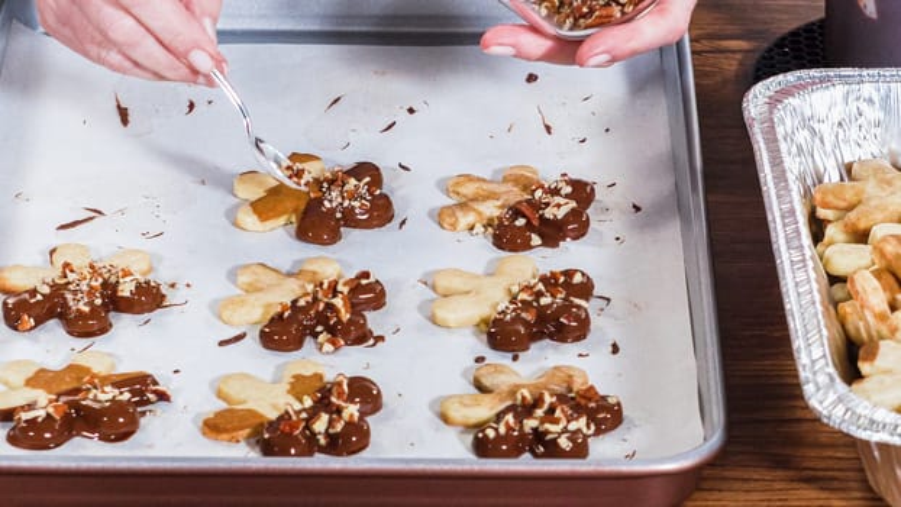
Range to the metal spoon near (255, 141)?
~34.3 inches.
